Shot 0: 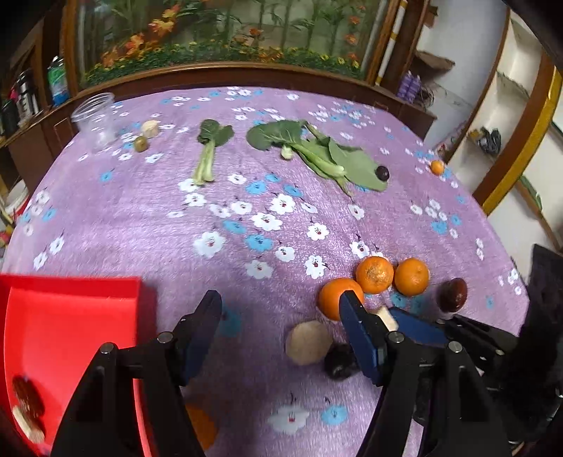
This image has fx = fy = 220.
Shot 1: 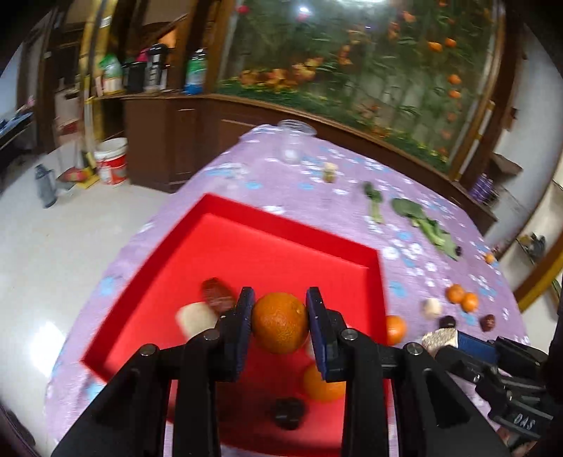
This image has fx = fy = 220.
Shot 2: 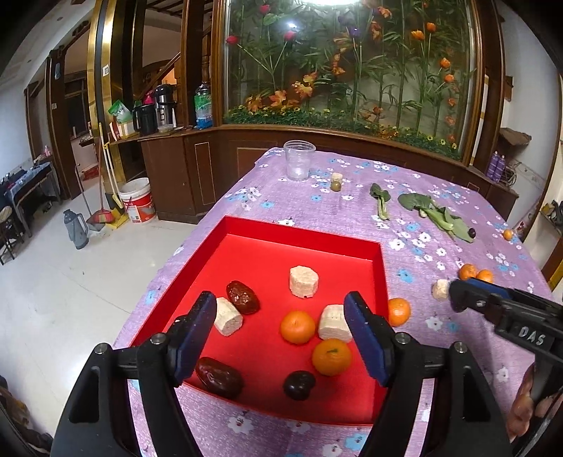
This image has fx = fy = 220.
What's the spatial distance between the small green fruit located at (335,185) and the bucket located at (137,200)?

In the real scene, the small green fruit located at (335,185) and the bucket located at (137,200) are separated by 166.2 cm, point to point.

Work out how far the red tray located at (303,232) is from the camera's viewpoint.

The distance between the camera and the red tray located at (303,232) comes out to 30.4 cm.

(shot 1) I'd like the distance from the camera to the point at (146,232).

Seen from the camera, the point at (146,232) lies at a depth of 22.8 cm.

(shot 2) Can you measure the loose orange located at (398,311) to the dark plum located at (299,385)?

The estimated distance from the dark plum located at (299,385) to the loose orange located at (398,311) is 13.3 cm.

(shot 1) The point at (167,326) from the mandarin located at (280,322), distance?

Measured point to point, the point at (167,326) and the mandarin located at (280,322) are 12.2 cm apart.

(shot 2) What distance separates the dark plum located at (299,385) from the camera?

From the lens, the dark plum located at (299,385) is about 14.7 cm away.

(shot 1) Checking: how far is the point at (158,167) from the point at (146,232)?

As the crow flies, the point at (158,167) to the point at (146,232) is 137.2 cm.

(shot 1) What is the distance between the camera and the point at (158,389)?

Relative to the camera, the point at (158,389) sits at a depth of 5.2 cm.

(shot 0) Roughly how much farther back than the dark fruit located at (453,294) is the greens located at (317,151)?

Behind the dark fruit located at (453,294), at a greater camera distance, sits the greens located at (317,151), by 11.7 cm.

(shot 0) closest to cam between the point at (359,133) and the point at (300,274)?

Between the point at (359,133) and the point at (300,274), the one closer to the camera is the point at (300,274).

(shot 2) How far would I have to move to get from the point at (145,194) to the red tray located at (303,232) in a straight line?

The direct distance between the point at (145,194) and the red tray located at (303,232) works out to 170.4 cm.

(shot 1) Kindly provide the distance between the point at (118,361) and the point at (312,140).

The actual distance between the point at (118,361) and the point at (312,140) is close to 69.4 cm.

